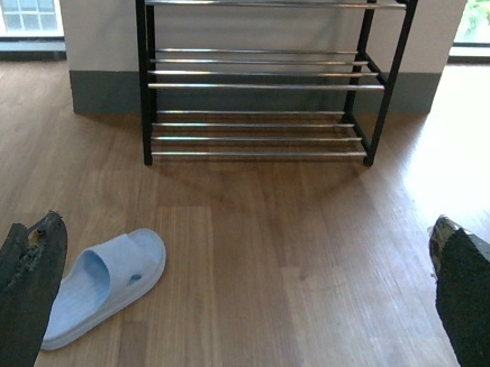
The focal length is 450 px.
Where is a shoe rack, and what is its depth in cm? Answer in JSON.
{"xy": [175, 132], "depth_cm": 108.6}
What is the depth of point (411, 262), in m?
0.760
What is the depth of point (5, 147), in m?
1.015
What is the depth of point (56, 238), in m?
0.091
